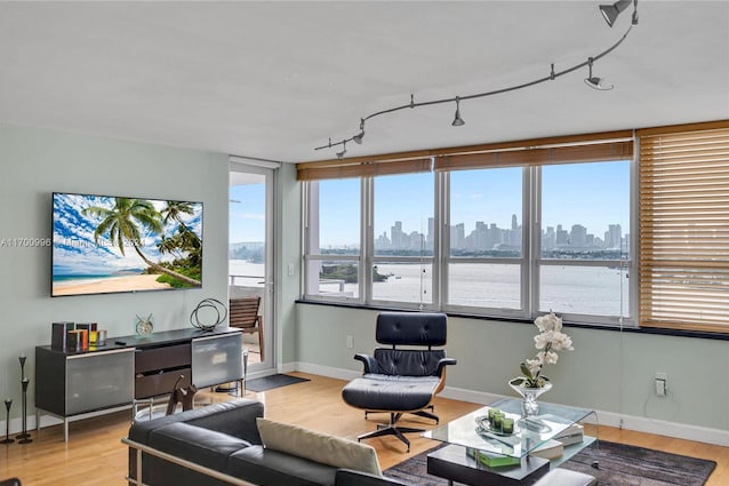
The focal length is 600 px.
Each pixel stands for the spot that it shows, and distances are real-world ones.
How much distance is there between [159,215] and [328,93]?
254 centimetres

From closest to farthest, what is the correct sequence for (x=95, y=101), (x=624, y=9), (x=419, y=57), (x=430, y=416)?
1. (x=624, y=9)
2. (x=419, y=57)
3. (x=95, y=101)
4. (x=430, y=416)

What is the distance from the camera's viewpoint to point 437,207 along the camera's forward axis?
6.13m

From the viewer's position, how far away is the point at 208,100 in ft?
13.0

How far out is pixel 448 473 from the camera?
3292mm

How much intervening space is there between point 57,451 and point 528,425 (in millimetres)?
3307

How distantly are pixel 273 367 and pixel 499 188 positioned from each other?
3.25 metres

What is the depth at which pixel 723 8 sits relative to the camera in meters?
2.45

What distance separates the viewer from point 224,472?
228 centimetres

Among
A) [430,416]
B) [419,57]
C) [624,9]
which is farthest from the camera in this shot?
[430,416]

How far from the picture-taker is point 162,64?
3198 mm

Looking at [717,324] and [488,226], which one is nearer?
[717,324]

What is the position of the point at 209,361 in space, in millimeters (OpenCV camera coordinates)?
(-1428, 1096, 5526)

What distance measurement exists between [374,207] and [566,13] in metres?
4.29

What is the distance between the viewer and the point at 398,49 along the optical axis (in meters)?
2.93

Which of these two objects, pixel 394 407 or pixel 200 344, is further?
pixel 200 344

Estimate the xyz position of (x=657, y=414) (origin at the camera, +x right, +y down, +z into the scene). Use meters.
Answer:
(2.32, 1.36, 4.74)

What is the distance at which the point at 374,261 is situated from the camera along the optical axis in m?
6.64

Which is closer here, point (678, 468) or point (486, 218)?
point (678, 468)

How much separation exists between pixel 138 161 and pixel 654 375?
15.7 ft

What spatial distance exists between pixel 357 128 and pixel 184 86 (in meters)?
1.69

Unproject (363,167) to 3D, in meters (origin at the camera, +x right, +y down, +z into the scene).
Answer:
(-0.01, -0.83, 6.60)

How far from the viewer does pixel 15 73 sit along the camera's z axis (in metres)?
3.36
